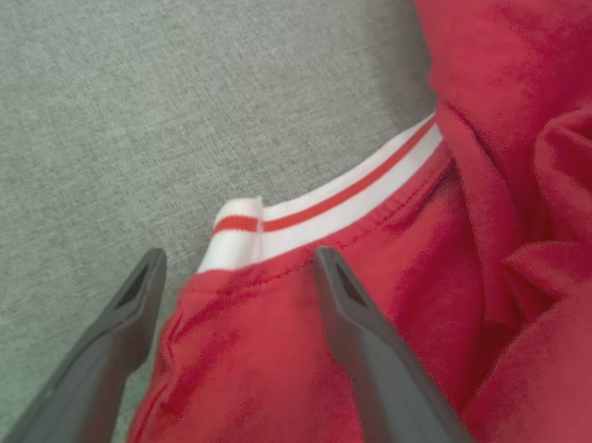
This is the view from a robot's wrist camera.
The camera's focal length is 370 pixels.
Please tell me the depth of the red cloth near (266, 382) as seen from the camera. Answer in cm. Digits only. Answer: 9.9
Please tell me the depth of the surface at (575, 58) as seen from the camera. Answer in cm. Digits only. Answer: 13.2
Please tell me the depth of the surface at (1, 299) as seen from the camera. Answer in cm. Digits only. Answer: 9.1
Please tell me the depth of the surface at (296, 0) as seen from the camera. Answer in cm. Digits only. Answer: 17.2
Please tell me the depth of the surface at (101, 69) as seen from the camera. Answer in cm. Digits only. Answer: 13.1
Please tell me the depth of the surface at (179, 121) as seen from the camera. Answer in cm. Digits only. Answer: 13.0
